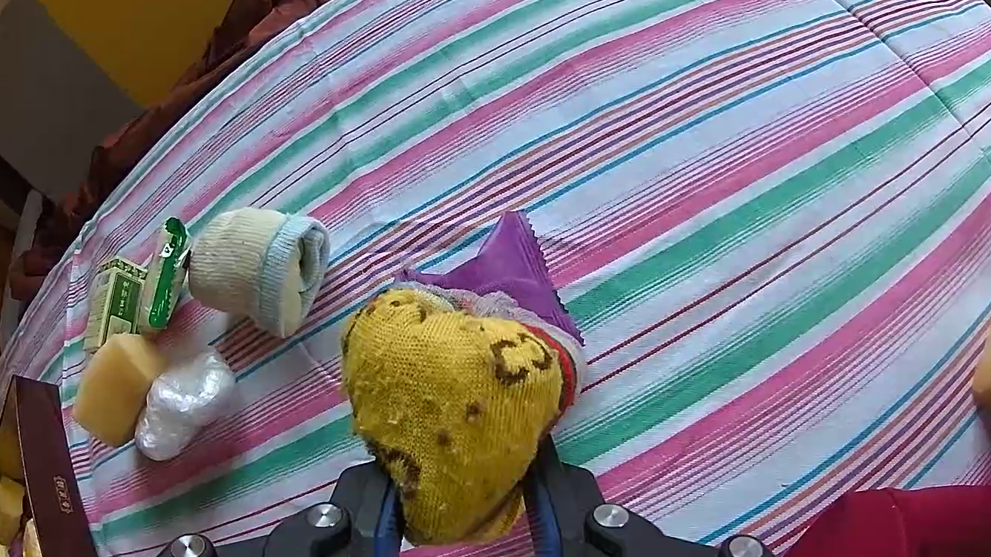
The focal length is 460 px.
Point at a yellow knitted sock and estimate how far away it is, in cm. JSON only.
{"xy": [454, 398], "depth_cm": 8.5}
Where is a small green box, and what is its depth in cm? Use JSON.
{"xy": [116, 309], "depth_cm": 25.7}
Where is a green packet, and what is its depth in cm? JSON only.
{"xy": [168, 272], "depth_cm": 19.3}
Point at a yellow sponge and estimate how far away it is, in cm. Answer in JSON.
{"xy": [116, 380], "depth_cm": 18.4}
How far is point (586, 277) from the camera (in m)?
0.174
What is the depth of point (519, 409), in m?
0.087
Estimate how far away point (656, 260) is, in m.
0.166
